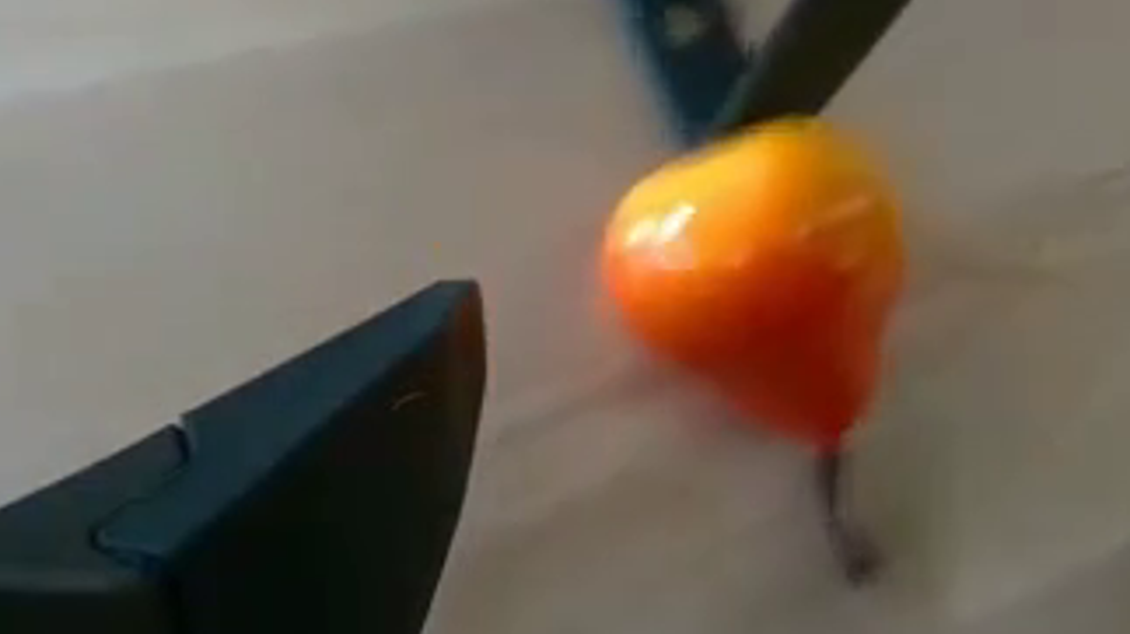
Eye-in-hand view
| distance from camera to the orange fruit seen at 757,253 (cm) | 11.2 |
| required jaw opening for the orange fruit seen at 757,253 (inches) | 1.1 |
